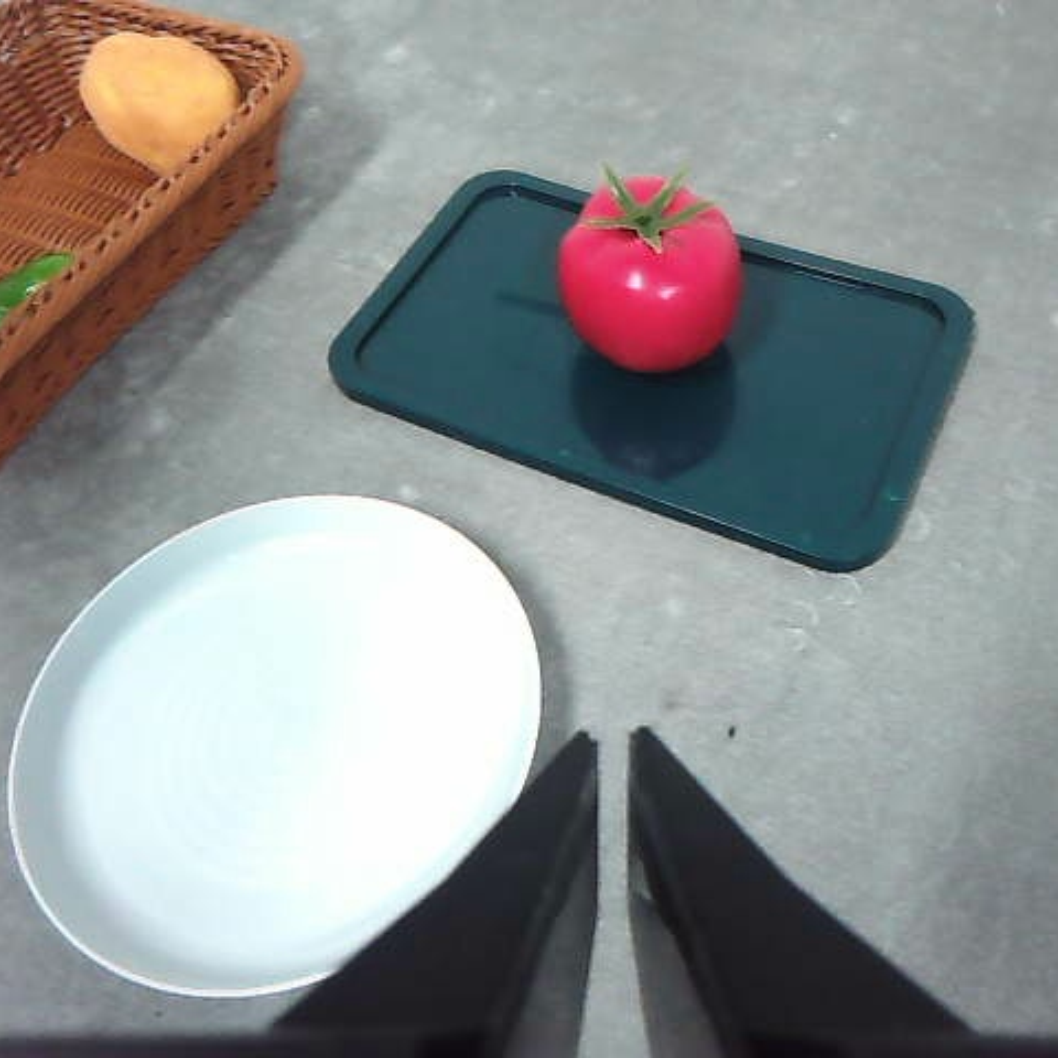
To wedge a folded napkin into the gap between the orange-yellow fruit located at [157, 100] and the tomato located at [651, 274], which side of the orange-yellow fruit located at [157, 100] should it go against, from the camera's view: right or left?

right

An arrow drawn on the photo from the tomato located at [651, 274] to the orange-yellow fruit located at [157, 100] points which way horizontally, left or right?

left

